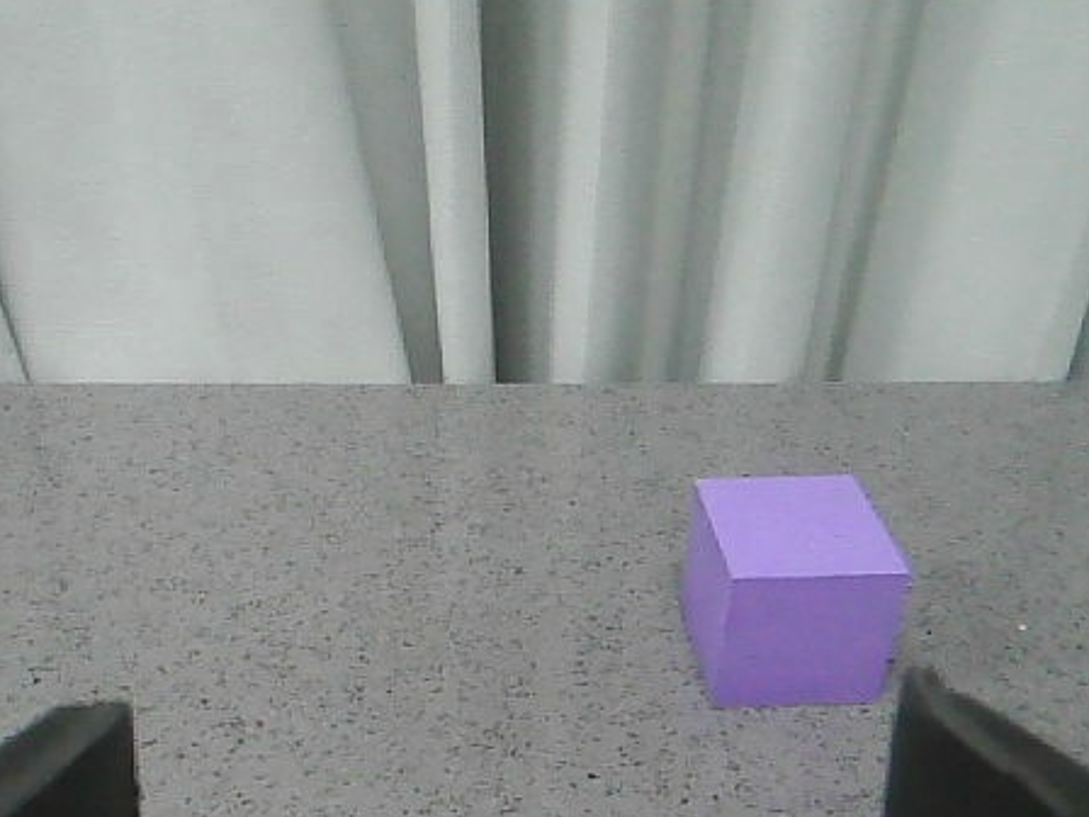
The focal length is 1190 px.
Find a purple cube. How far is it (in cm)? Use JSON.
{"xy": [798, 570], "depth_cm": 39.7}
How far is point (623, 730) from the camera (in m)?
0.417
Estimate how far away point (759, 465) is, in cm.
56.2
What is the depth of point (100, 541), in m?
0.507
